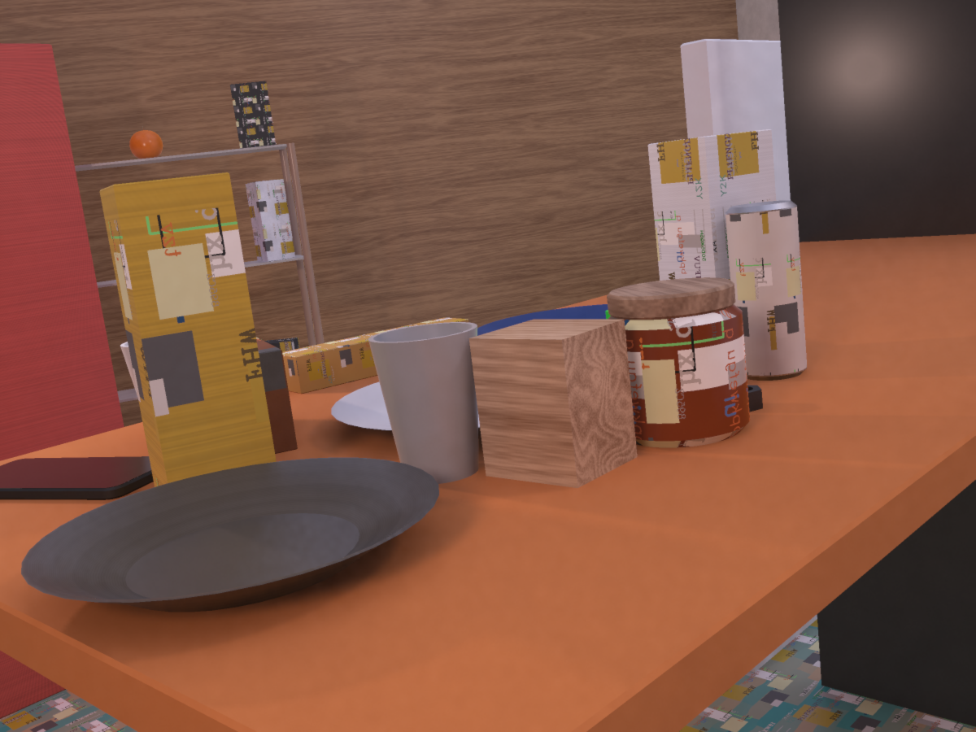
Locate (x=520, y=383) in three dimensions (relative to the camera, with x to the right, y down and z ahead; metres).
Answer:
(0.019, 0.010, 0.589)

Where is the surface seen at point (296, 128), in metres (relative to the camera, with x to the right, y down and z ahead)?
(-0.695, -0.861, 3.689)

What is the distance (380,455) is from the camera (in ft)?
2.305

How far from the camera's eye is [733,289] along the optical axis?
63.5 centimetres

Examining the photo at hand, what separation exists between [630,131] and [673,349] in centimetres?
365.1

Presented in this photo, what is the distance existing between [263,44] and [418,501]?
3404mm

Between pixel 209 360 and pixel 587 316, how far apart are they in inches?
24.29

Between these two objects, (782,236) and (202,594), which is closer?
(202,594)

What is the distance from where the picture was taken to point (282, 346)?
274.6 centimetres

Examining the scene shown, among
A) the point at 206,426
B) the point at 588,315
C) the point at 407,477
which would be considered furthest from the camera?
the point at 588,315

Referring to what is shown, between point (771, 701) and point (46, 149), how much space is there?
1925mm

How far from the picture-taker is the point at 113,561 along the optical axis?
525mm

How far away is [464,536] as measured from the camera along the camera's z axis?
52.2cm

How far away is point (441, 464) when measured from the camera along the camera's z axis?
615 millimetres

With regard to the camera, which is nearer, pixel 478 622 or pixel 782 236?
pixel 478 622

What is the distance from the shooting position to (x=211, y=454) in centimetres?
62.3

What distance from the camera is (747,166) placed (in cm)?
81.0
